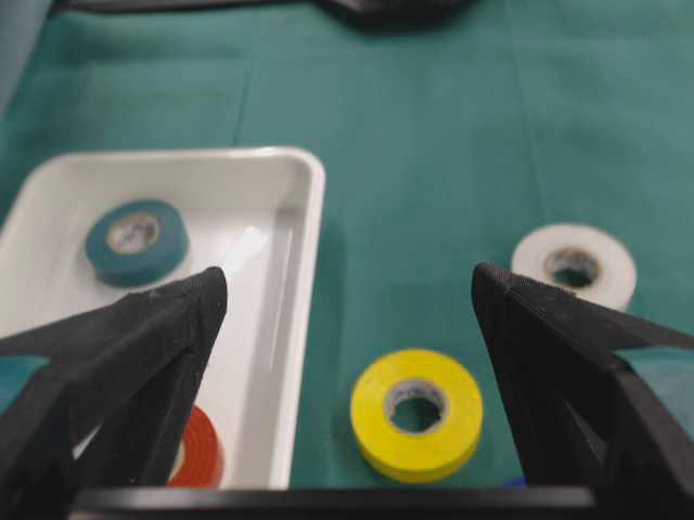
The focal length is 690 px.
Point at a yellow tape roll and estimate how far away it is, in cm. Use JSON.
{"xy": [427, 455], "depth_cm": 37.1}
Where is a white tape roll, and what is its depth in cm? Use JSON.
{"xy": [575, 257], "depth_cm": 45.0}
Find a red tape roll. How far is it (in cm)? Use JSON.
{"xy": [201, 468], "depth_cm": 37.4}
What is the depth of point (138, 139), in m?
0.59
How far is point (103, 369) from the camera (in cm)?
10.3
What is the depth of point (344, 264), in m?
0.48
